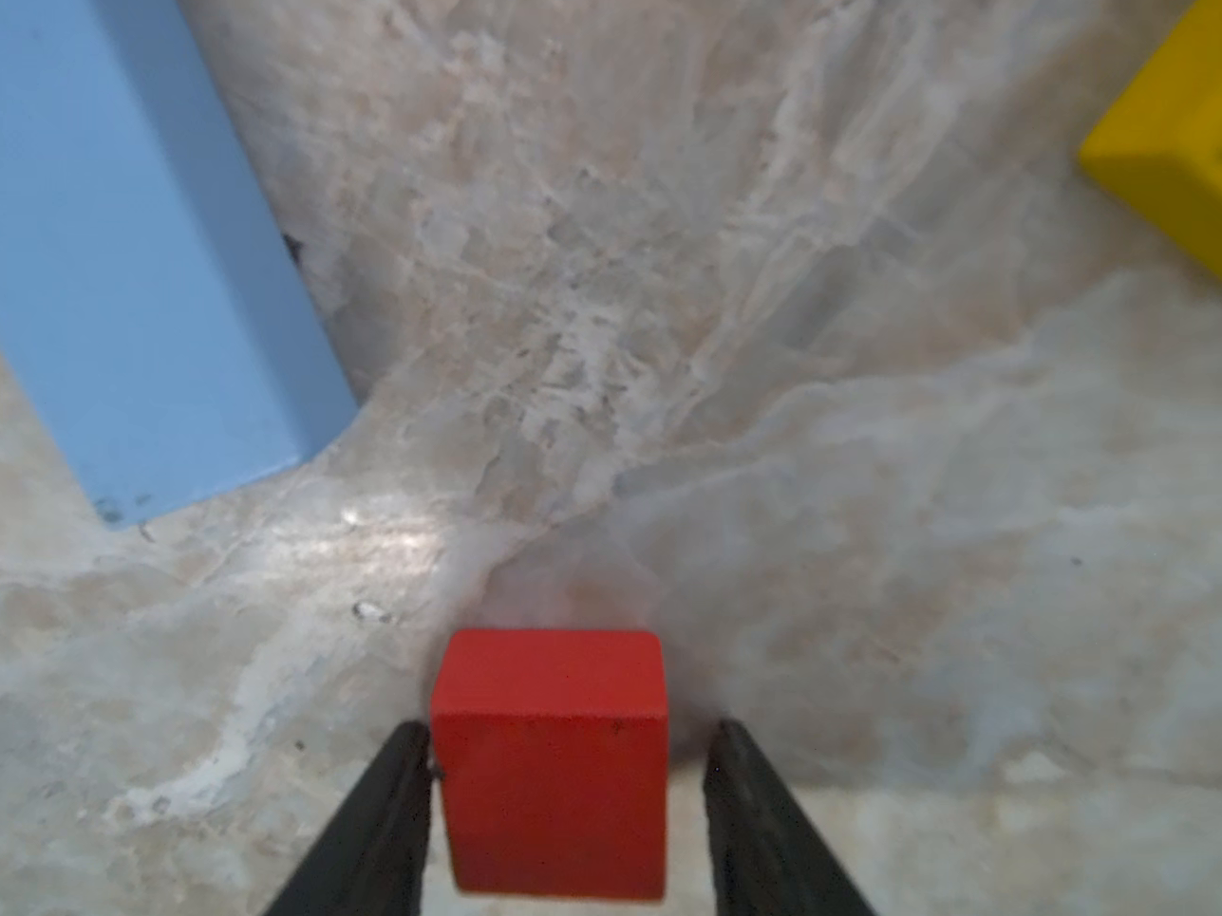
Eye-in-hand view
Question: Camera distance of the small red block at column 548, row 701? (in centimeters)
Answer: 8.0

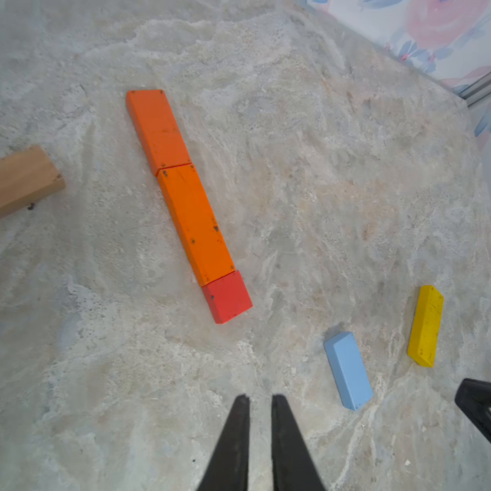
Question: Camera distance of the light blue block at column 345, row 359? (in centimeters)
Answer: 25.9

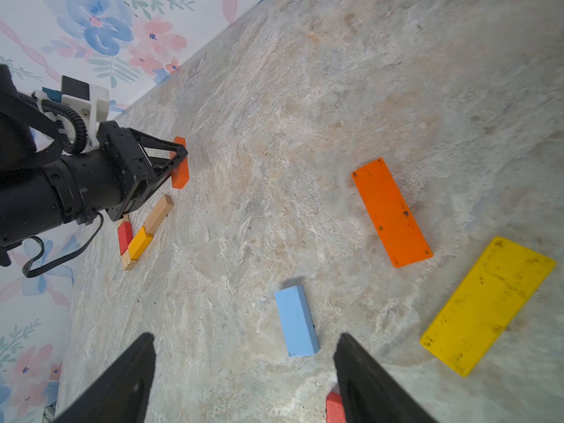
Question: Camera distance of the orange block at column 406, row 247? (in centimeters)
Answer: 19.7

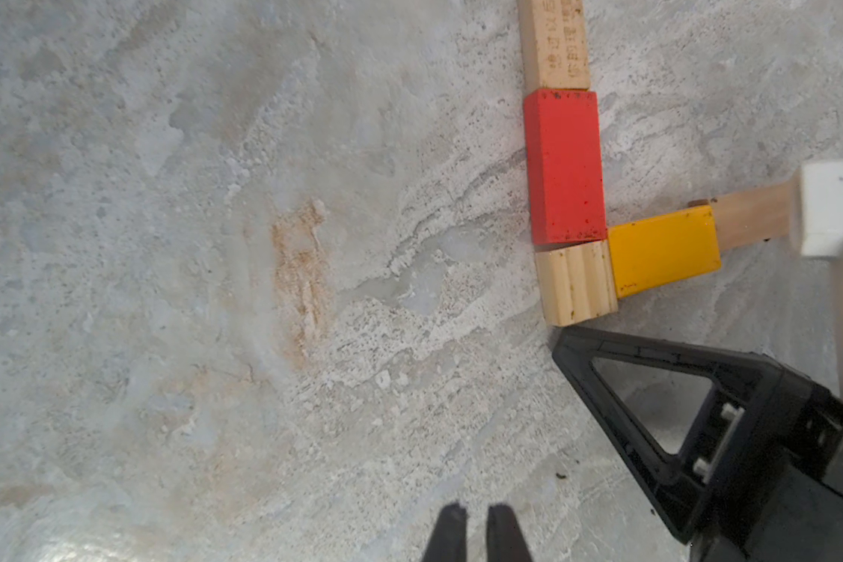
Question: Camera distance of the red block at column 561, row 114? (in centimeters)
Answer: 20.9

